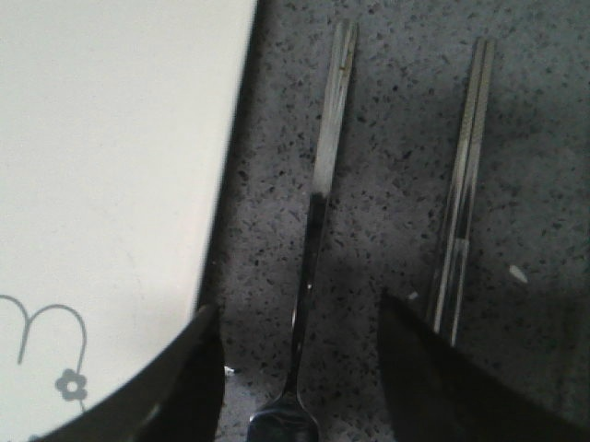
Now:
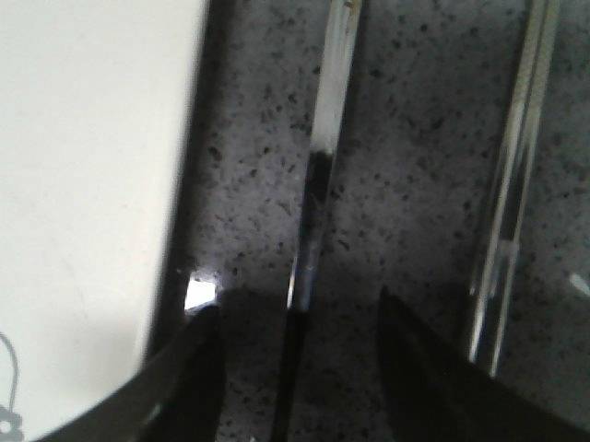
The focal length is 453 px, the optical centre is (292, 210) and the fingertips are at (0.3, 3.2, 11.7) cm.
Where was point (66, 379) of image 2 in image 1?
[125, 347]
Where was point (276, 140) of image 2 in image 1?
[288, 166]
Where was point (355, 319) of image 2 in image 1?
[348, 300]
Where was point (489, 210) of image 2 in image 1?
[447, 218]
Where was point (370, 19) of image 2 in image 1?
[356, 82]
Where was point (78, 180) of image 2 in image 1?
[141, 195]
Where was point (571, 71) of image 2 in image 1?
[502, 118]
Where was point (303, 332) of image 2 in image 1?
[308, 312]
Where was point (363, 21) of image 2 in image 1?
[352, 84]
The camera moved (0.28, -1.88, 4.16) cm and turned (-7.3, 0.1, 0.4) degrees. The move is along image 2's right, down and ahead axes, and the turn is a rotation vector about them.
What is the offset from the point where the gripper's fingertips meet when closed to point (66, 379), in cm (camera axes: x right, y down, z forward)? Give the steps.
Same point in image 1: (125, 347)
Lens distortion: small
Corrected for the turn = (125, 347) rotated by (7.3, -0.1, -0.4) degrees = (130, 287)
Shift in y = 287 − 379 = -92 px
Pixels from centre = 287 − 210 = 77 px
Depth = (focal length × move down − pixels from centre × move ahead) / shift = (453 × (-1.88) − 77 × 4.16) / (-92) = (-851.64 − 320.32) / (-92) = -1171.96 / (-92) = 12.7 cm
Right of the camera = (x − centre x) × depth / focal length = (66 − 292) × 12.7 / 453 = -6.3 cm
Down from the camera = (y − centre y) × depth / focal length = (379 − 210) × 12.7 / 453 = 4.7 cm
From the fingertips = (right, down, depth) − fingertips = (-6.3, 4.7, 12.7) − (0.3, 3.2, 11.7) = (-6.6, 1.5, 1.0) cm
Between the fingers? no
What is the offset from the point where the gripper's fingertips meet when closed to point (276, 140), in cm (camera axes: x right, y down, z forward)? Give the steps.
Same point in image 1: (288, 166)
Lens distortion: small
Corrected for the turn = (288, 166) rotated by (7.3, -0.1, -0.4) degrees = (287, 107)
Shift in y = 107 − 140 = -33 px
Pixels from centre = 107 − 210 = -103 px
Depth = (focal length × move down − pixels from centre × move ahead) / shift = (453 × (-1.88) − (-103) × 4.16) / (-33) = (-851.64 − (-428.48)) / (-33) = -423.16 / (-33) = 12.8 cm
Right of the camera = (x − centre x) × depth / focal length = (276 − 292) × 12.8 / 453 = -0.5 cm
Down from the camera = (y − centre y) × depth / focal length = (140 − 210) × 12.8 / 453 = -2.0 cm
From the fingertips = (right, down, depth) − fingertips = (-0.5, -2.0, 12.8) − (0.3, 3.2, 11.7) = (-0.8, -5.2, 1.1) cm
Between the fingers? no
